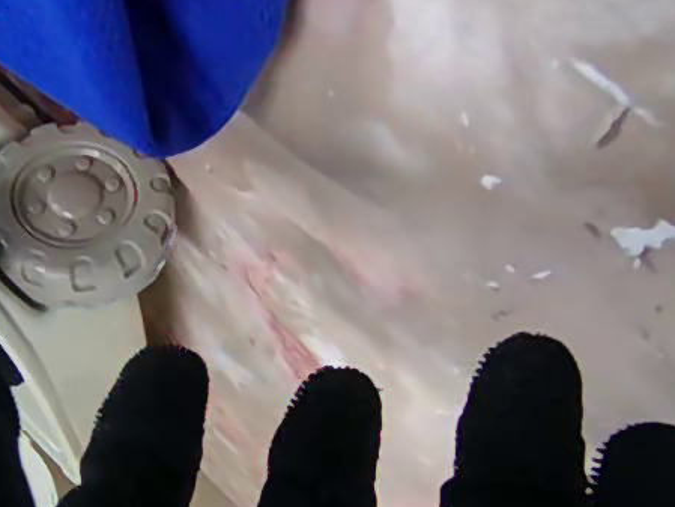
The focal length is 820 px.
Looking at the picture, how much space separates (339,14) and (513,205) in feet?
0.151

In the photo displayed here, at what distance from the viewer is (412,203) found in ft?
0.575

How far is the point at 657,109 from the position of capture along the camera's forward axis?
0.421ft

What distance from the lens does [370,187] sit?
181mm

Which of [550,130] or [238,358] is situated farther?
[238,358]

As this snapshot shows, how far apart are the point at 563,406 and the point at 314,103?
83 millimetres

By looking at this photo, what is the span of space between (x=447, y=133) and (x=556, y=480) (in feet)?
0.221

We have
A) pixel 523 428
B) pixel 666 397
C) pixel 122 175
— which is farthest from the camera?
pixel 122 175

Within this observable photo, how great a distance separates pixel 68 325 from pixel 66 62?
0.116m

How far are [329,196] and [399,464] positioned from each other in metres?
0.107

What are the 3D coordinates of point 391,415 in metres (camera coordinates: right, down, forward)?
(0.015, 0.047, 0.243)

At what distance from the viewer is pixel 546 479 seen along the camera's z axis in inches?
4.46

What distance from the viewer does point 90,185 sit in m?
0.231

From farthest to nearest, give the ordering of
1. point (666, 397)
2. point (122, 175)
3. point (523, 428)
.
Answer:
1. point (122, 175)
2. point (666, 397)
3. point (523, 428)

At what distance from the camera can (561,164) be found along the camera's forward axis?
0.478ft

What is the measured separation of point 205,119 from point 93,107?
0.076 ft

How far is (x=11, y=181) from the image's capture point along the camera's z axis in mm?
226

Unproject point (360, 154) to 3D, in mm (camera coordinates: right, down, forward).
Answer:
(3, -20, 176)

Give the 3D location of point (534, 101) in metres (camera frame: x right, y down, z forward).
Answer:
(0.029, -0.023, 0.141)

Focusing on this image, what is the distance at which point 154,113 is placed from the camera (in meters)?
0.161

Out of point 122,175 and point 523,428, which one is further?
point 122,175

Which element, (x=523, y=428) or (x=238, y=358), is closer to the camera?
(x=523, y=428)

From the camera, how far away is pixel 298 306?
0.779 ft
